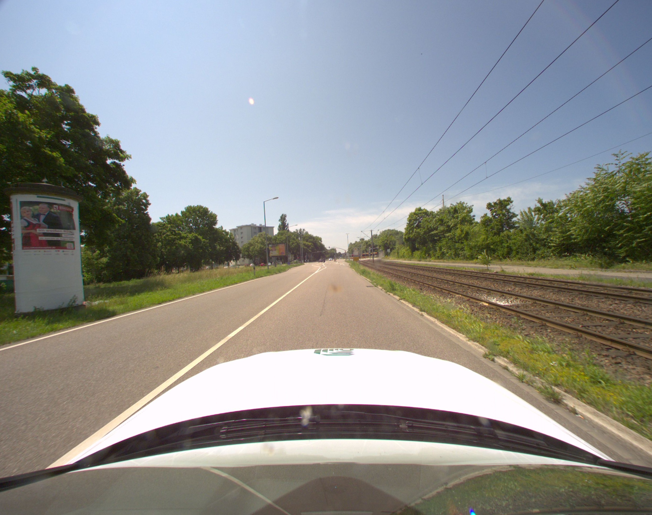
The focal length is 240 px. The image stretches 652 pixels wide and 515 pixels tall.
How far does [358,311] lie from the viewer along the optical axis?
279 inches

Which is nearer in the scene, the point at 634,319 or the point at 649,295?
the point at 634,319

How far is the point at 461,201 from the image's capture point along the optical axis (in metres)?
40.7

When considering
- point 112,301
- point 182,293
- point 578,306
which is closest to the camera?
point 578,306

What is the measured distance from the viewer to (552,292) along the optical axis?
8.30 m

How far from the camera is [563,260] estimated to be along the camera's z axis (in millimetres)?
18633

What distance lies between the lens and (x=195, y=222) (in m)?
76.8

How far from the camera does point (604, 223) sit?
15.1 metres

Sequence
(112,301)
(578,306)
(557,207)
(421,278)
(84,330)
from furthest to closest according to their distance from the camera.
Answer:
(557,207), (421,278), (112,301), (578,306), (84,330)

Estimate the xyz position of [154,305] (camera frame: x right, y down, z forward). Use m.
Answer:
(-6.63, 1.84, 9.17)

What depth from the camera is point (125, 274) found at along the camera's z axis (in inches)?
1453

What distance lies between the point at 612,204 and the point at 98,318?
81.4 feet

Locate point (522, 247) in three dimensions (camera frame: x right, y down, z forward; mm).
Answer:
(17931, -775, 22750)

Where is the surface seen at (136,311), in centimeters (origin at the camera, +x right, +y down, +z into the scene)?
(-645, 182, 811)

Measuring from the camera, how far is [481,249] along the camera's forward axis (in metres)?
29.9

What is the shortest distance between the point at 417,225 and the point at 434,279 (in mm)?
41464

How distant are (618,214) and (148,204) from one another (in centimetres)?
5345

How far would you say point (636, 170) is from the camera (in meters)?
14.1

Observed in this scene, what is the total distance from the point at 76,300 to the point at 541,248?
29.6 m

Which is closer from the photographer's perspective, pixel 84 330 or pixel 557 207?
pixel 84 330

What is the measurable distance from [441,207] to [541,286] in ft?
113

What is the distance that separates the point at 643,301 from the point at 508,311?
3509 mm

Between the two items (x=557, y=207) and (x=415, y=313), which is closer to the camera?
(x=415, y=313)
